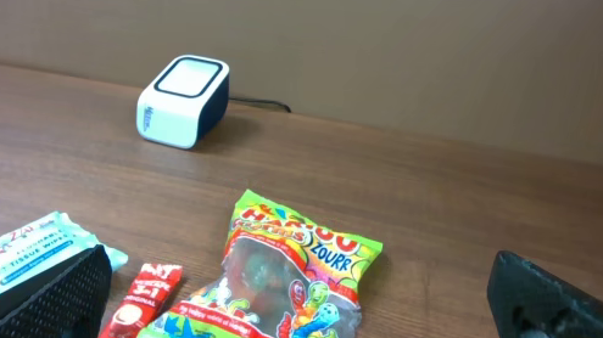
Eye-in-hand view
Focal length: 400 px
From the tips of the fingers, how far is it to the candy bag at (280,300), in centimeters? 20.1cm
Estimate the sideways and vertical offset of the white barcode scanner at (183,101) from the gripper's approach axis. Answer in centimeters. 14.8cm to the left, 10.9cm down
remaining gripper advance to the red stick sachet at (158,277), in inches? 6.1in
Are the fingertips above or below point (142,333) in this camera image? above
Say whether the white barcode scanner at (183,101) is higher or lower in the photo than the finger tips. higher
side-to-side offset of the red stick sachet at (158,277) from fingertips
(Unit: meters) 0.110m to the left
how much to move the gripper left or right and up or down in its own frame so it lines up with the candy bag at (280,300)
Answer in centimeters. 1.4cm to the left, 15.5cm down
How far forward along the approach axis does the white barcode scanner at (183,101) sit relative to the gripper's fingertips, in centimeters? 38.8cm
